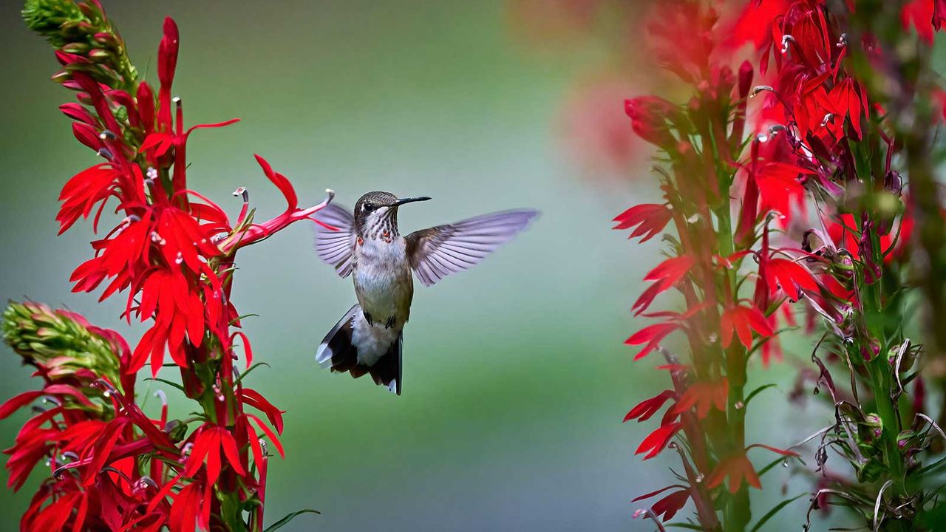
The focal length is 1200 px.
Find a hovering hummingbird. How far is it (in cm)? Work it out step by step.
Location: (392, 275)
Edge pixels: (317, 359), (517, 209)
Apparent size = √((517 − 317)² + (359 − 209)²) = 250 px
Actual size ≈ 7.4 cm
Depth = focal length × actual size / apparent size = 1200 × 7.4 / 250 = 35.5 cm
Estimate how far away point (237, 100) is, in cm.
43.4
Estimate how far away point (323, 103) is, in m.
0.428
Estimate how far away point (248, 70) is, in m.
0.432
